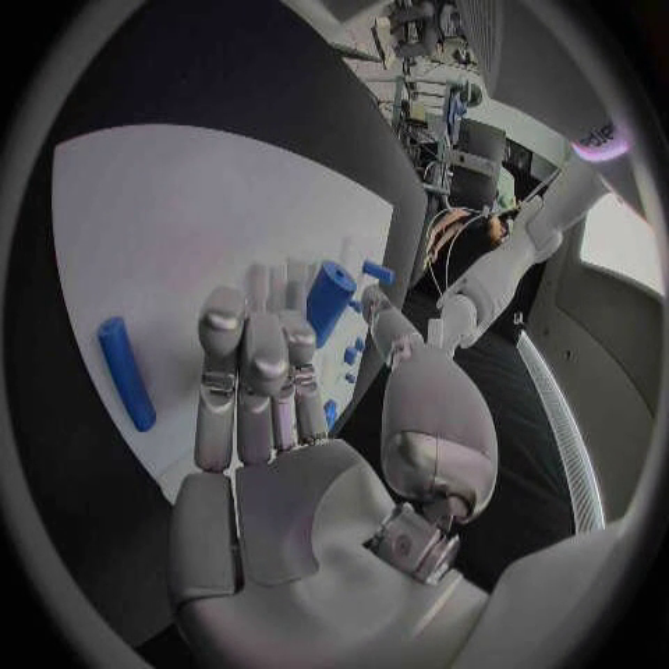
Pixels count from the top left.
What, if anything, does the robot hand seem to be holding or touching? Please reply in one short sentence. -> The hand appears to be reaching toward a thick blue cylinder, but it's hard to tell whether it is touching it.
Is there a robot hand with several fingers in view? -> Yes, there is.
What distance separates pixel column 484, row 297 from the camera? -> 33.3 cm.
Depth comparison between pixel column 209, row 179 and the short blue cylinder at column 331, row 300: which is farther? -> The short blue cylinder at column 331, row 300.
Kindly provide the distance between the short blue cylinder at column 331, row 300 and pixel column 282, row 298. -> 4.1 cm.
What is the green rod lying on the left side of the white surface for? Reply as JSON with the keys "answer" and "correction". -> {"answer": null, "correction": "The rod on the left side of the white surface is blue, not green, and the photo doesn't show what it is for."}
